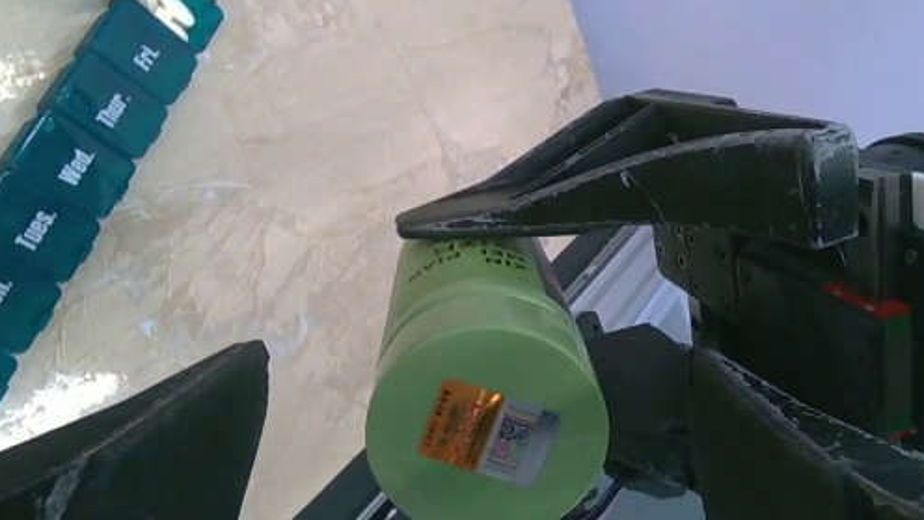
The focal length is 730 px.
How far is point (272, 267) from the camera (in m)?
0.368
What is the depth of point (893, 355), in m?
0.145
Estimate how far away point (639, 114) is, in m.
0.203
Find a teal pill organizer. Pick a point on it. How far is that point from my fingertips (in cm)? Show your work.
Where the fingertips would meet: at (472, 362), depth ≈ 14.8 cm
Teal pill organizer: at (23, 226), depth ≈ 25.9 cm
Forward = object depth - fingertip depth = 25.9 - 14.8 = 11.1 cm
Right of the fingertips ≈ -16.8 cm
Down from the fingertips ≈ -3.0 cm
Distance = √(forward² + right² + down²) = √(11.1² + (-16.8)² + (-3.0)²) = 20.4 cm
